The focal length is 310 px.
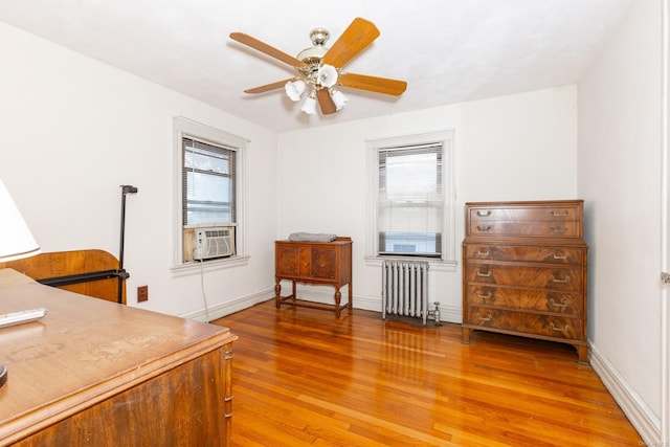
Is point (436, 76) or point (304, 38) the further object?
point (436, 76)

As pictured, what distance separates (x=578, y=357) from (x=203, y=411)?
2.85 m

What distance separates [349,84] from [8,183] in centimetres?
226

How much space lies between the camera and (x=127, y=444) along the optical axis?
69cm

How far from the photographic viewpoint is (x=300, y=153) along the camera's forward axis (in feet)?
13.8

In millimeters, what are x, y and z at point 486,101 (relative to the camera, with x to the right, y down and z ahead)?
(1547, -1253, 3162)

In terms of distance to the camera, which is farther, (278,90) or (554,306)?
(278,90)

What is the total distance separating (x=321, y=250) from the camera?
353cm

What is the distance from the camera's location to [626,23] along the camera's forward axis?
74.0 inches

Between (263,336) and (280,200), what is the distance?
201 cm

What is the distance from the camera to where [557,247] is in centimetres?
242

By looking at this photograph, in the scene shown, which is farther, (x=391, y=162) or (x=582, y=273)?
(x=391, y=162)

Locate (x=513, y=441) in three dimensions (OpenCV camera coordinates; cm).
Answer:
(91, 111, 158)

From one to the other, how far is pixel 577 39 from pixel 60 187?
3.78 meters

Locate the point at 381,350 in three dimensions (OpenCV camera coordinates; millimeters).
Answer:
(399, 1084, 2646)

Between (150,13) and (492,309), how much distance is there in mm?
3268

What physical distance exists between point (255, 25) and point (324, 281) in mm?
2477

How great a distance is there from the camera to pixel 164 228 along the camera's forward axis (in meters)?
2.94

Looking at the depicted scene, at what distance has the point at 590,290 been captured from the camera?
8.13ft

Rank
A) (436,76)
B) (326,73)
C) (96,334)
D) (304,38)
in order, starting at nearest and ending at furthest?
(96,334) → (326,73) → (304,38) → (436,76)

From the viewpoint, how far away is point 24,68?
2.05 m

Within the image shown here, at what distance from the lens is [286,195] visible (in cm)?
431

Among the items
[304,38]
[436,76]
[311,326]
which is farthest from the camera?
[311,326]
